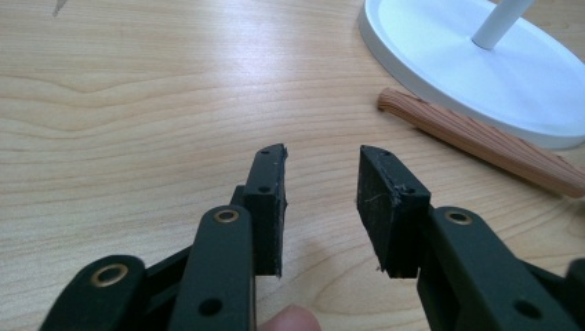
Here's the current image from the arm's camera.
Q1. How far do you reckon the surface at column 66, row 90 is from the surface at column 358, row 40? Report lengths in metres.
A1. 0.189 metres

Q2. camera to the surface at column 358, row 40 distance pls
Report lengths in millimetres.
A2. 228 millimetres

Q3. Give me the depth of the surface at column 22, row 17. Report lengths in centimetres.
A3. 16.5 centimetres

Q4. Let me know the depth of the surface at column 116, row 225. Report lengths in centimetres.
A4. 11.1 centimetres

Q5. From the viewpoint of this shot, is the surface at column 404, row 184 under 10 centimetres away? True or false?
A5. True

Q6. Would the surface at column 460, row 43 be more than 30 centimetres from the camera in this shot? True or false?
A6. False

